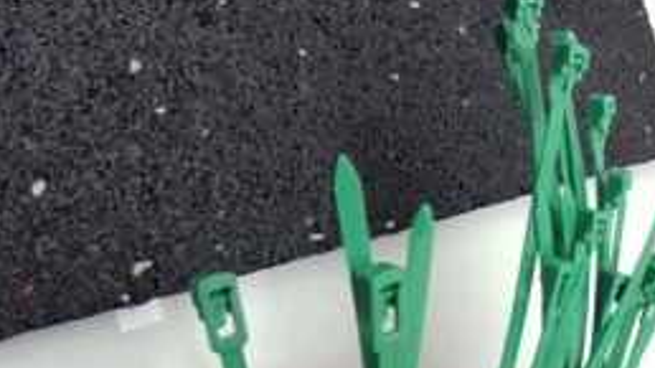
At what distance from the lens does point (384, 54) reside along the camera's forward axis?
206 mm

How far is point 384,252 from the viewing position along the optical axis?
0.666 feet

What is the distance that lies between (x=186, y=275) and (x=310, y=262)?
0.152ft

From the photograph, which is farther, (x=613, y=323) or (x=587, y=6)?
(x=587, y=6)

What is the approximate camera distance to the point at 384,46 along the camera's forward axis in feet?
0.68

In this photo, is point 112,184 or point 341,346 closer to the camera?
point 112,184

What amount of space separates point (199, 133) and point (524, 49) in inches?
3.81

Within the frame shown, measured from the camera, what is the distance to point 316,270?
19.5 cm

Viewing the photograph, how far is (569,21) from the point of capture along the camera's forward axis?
261mm

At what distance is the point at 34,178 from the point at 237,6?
0.09m

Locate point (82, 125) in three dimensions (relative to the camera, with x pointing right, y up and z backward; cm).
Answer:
(-7.0, 1.8, -15.6)

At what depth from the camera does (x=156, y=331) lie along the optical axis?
0.17m

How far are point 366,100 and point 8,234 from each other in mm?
124

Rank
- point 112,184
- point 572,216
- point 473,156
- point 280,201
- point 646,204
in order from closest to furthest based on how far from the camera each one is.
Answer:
point 572,216 → point 112,184 → point 280,201 → point 473,156 → point 646,204

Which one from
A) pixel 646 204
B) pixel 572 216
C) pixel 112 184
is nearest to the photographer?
pixel 572 216

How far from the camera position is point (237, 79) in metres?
0.18

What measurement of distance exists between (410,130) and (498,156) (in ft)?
0.14

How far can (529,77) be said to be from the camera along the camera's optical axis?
0.453 ft

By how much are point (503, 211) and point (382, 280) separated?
0.15 meters

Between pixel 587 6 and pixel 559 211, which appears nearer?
pixel 559 211

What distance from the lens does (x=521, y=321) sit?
136 mm

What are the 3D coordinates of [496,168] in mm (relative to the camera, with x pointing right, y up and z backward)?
(68, 7, -225)

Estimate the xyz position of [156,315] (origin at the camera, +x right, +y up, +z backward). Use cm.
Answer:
(-5.3, -4.1, -17.1)
